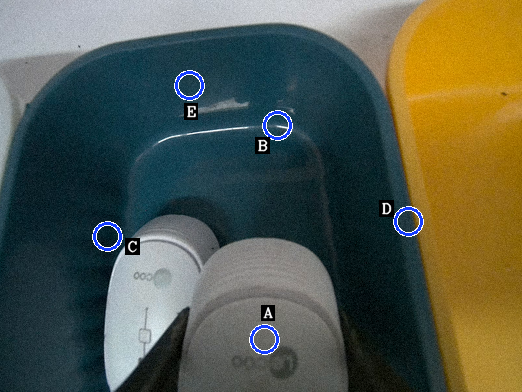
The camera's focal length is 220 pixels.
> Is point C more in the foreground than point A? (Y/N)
N
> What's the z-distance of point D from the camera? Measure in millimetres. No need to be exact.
78 mm
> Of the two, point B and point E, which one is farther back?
point B
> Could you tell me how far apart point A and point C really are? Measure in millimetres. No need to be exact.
119 mm
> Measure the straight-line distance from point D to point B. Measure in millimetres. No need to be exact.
99 mm
